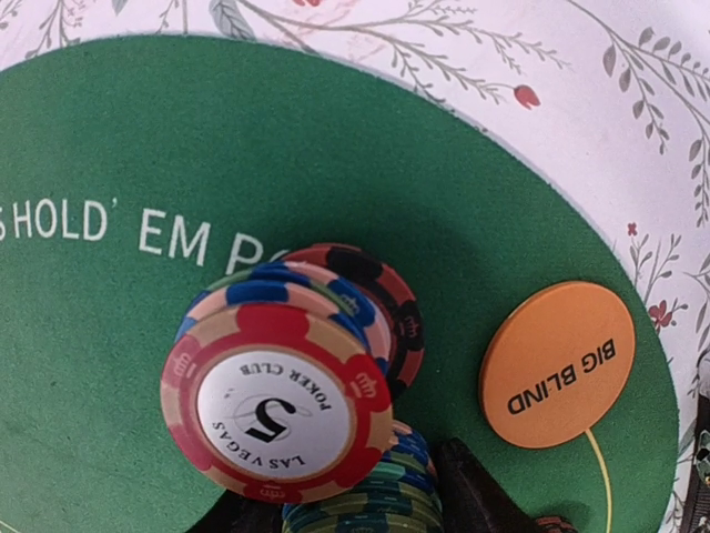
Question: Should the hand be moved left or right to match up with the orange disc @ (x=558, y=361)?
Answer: Right

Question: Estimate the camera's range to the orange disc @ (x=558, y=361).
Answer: 86 mm

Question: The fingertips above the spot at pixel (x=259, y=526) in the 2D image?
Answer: Yes

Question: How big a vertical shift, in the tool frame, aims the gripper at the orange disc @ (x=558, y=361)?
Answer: Up 28 mm

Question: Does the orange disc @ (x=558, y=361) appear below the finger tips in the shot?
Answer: No

